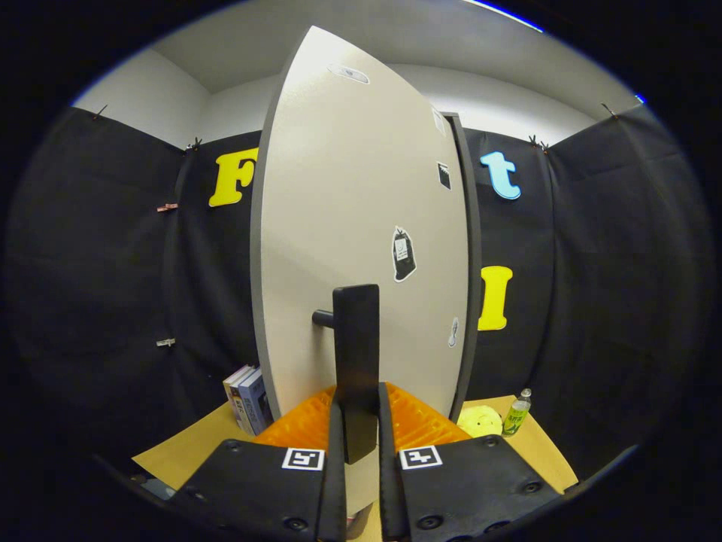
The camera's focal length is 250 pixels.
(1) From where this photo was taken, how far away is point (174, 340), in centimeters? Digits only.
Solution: 87.9
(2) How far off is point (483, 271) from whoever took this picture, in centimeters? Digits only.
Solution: 102.1
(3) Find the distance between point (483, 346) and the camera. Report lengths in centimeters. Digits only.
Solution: 102.7
